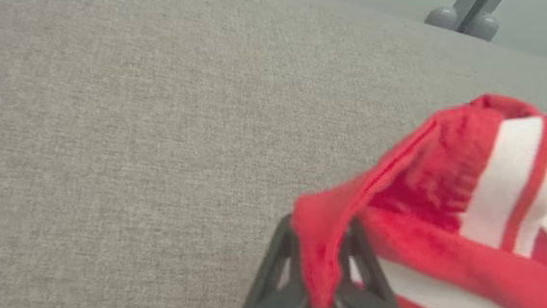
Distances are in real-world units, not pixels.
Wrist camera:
<question>The spot at pixel column 213, row 127 from the spot at pixel column 338, row 89, distance?</question>
<answer>0.076 meters</answer>
<question>Find the depth of the spot at pixel column 226, row 132.</question>
<answer>0.210 meters</answer>
<question>distance from camera to the spot at pixel column 72, row 103?</question>
<answer>0.201 meters</answer>
<question>the depth at the spot at pixel column 128, row 194?</question>
<answer>0.178 meters</answer>
<question>When you look at this picture and think about how far things are from the camera, which would you say is nearer, the spot at pixel column 338, row 89 or the spot at pixel column 135, row 236?</question>
<answer>the spot at pixel column 135, row 236</answer>
